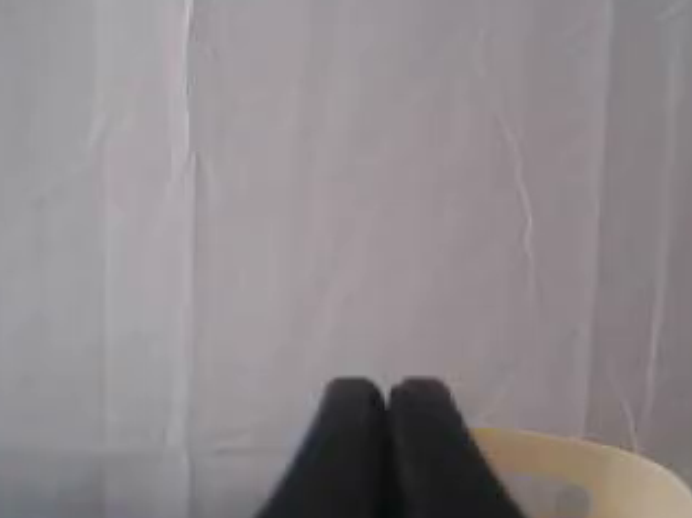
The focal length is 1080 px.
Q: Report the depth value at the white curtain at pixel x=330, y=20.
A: 711 mm
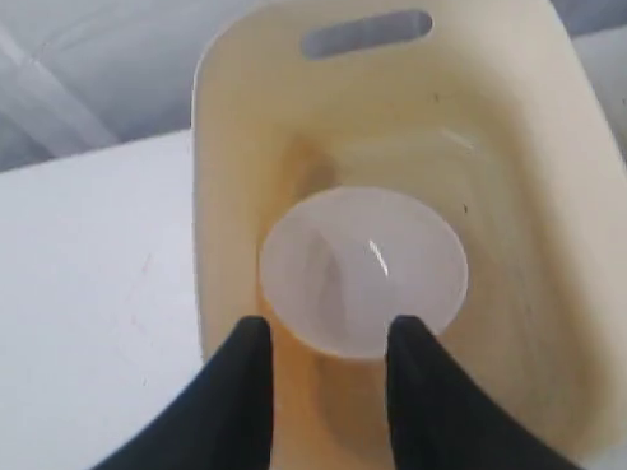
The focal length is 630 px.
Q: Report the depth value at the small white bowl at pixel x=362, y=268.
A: 402 mm
